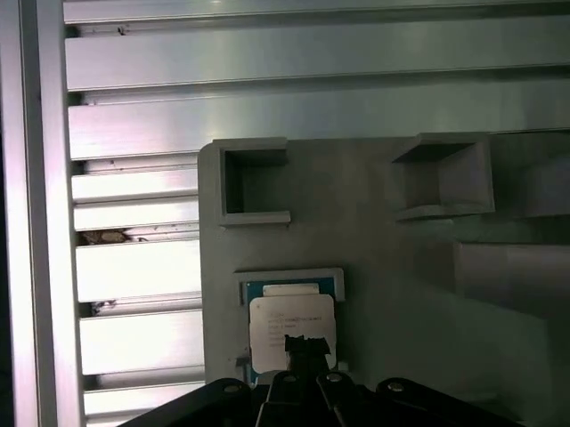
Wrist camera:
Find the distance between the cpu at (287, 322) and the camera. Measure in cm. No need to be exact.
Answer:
about 18 centimeters
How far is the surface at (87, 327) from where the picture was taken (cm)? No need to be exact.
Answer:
about 19 centimeters
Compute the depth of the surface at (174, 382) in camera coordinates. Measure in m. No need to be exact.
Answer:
about 0.19 meters
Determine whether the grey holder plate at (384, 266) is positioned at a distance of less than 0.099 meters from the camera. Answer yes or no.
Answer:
no
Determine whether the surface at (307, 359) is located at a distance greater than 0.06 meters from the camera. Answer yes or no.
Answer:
yes
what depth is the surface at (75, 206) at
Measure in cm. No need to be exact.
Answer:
about 20 centimeters
